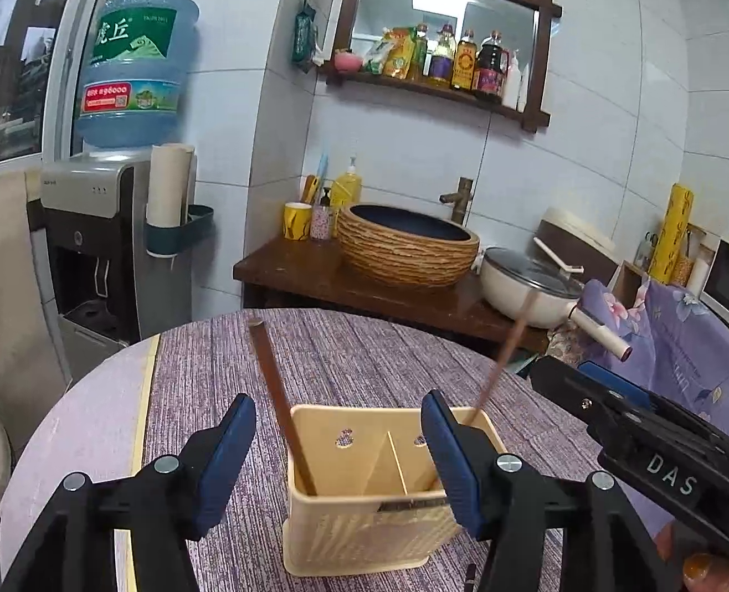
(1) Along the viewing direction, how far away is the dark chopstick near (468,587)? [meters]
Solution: Looks like 0.217 meters.
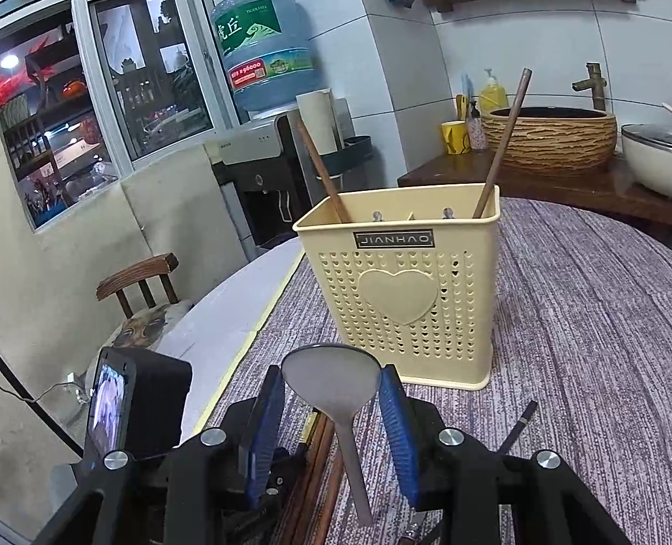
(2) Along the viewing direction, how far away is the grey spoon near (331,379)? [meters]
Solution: Looks like 0.126 meters.
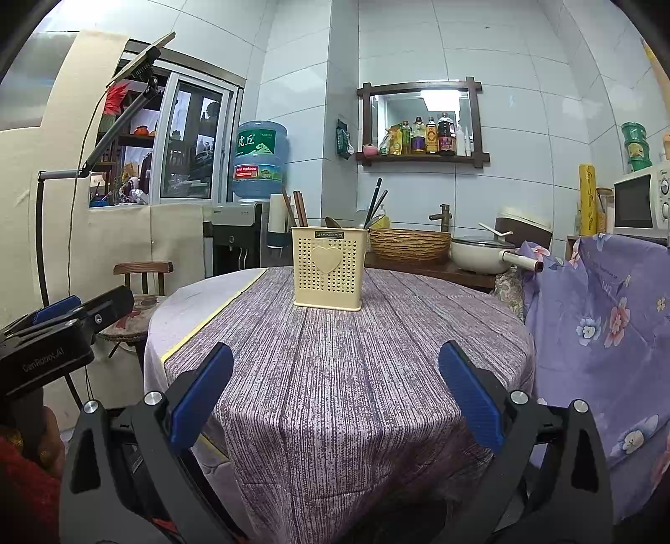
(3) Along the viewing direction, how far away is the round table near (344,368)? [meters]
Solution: Looks like 0.288 meters.
